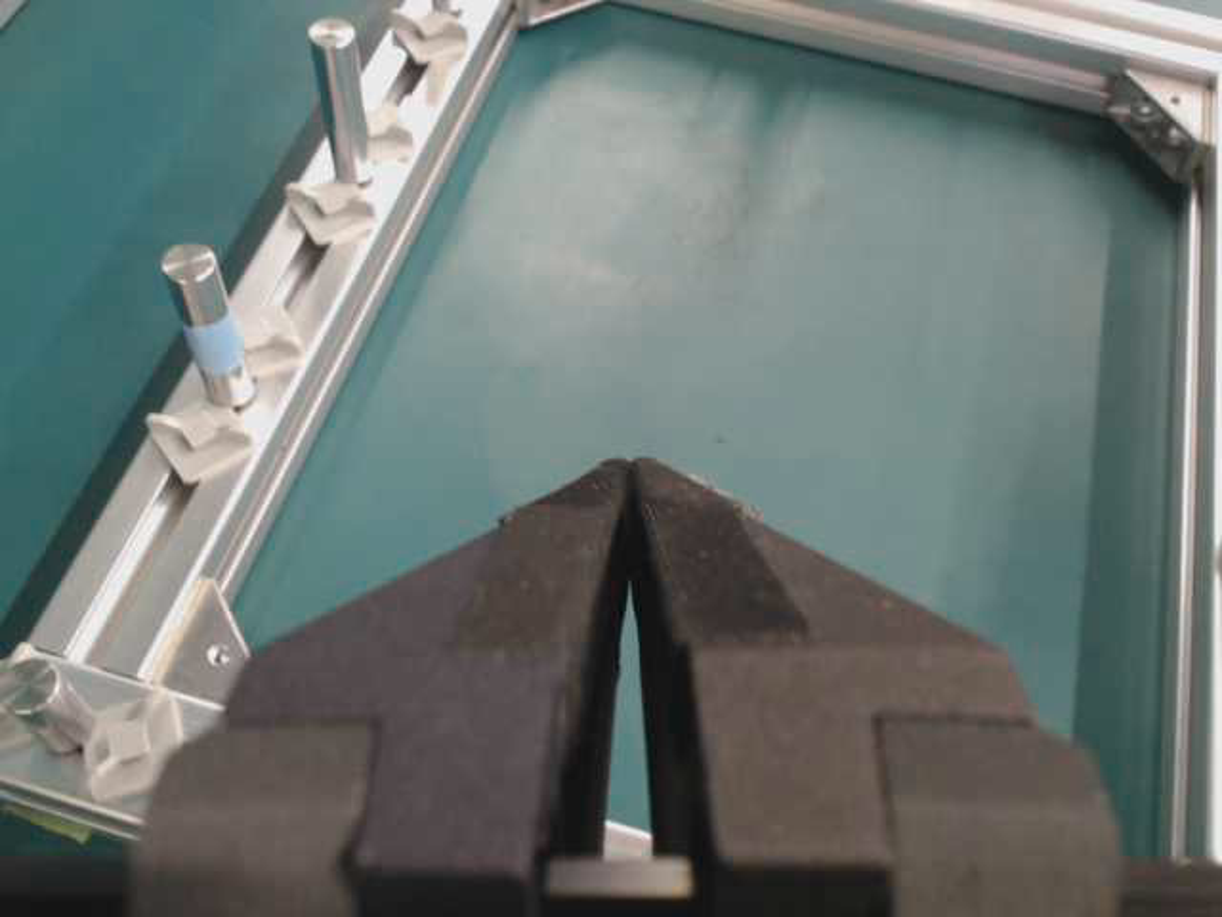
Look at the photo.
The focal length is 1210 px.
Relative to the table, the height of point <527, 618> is 8.8 inches.
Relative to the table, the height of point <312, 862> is 9.4 inches.
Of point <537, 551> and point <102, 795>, point <102, 795> is lower.
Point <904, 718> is 9.3 inches above the table.
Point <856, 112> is 0.0 inches above the table.
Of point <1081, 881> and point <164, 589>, point <1081, 881> is higher.
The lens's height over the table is 11.5 inches.
